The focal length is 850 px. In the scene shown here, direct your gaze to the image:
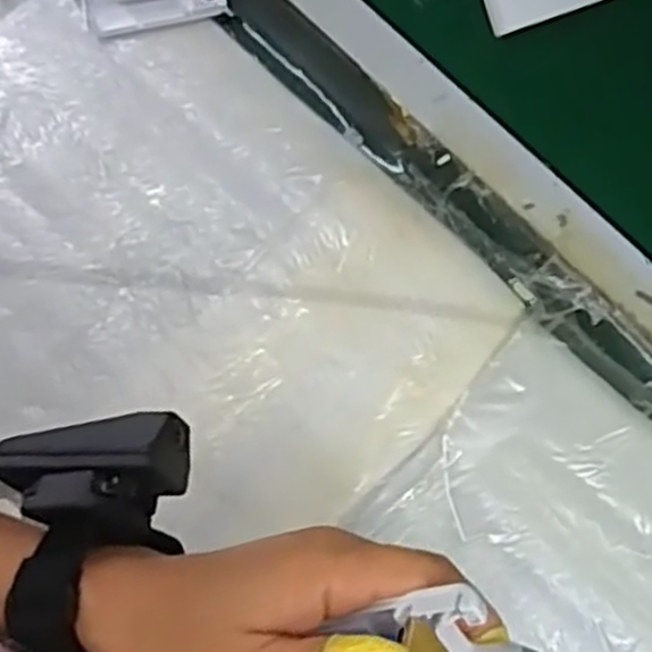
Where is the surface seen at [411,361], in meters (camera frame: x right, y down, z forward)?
(0.059, 0.024, 0.563)

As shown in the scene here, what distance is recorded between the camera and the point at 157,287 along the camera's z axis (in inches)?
23.85

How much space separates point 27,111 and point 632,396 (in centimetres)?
47.7

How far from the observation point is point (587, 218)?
0.588 meters

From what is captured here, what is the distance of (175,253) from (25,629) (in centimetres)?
34.3

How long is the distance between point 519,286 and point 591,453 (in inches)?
4.83

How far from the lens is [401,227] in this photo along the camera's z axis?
1.938 feet

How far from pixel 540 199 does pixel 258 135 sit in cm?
20.8

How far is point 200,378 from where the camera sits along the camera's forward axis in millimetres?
576

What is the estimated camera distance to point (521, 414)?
0.546m

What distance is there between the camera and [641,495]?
520mm

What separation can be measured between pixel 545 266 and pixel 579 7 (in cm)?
20.8

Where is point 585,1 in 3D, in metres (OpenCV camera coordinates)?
(0.197, -0.244, 0.623)

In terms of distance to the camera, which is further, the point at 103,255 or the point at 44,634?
the point at 103,255

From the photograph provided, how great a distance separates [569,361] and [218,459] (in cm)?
23.8

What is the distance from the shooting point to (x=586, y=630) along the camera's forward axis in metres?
0.506

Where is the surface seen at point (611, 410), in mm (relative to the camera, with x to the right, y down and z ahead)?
(189, 56, 540)

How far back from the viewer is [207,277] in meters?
0.602

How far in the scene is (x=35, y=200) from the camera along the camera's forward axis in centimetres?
63.9
